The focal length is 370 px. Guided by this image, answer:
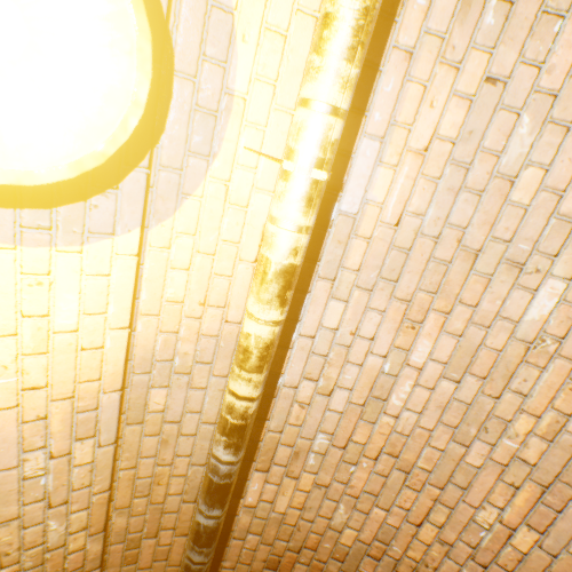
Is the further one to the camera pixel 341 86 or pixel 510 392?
pixel 510 392

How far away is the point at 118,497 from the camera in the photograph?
6.48 feet

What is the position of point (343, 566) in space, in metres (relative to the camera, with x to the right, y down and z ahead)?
(0.38, 1.83, 2.31)

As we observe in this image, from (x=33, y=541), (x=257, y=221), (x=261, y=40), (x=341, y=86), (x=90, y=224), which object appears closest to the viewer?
(x=341, y=86)

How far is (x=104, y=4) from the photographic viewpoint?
0.69 m

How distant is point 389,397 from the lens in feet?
6.20

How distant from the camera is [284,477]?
214 cm

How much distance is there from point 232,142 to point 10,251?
0.83 meters

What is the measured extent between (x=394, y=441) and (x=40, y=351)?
172 cm

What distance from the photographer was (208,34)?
1253 mm

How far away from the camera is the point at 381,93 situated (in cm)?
143

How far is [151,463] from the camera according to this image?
77.1 inches

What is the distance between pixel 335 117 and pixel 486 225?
91cm

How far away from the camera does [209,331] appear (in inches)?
67.7

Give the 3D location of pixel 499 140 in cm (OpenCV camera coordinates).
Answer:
(84, -57, 146)

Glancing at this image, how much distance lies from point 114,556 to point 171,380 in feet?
4.39

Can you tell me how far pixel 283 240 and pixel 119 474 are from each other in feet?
5.35

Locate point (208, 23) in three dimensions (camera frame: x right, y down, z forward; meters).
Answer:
(-0.25, -0.86, 1.24)

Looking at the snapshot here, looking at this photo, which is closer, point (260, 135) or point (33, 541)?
point (260, 135)

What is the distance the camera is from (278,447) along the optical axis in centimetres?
206

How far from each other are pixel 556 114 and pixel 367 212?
0.76 metres

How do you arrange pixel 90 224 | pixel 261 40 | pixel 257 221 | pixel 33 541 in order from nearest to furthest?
pixel 90 224
pixel 261 40
pixel 257 221
pixel 33 541

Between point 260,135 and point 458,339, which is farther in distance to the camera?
point 458,339
